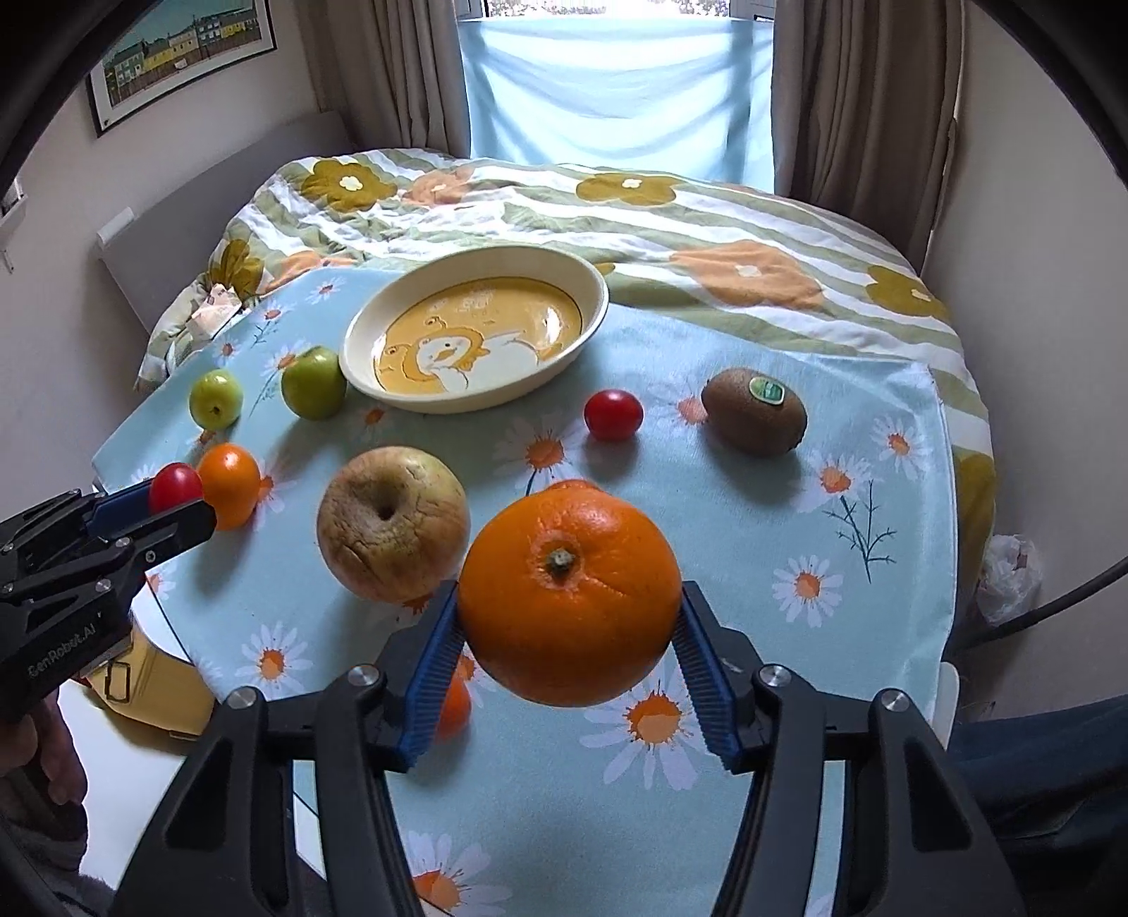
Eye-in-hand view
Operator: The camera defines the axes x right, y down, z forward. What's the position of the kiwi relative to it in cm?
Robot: 10.3, -3.8, 21.9
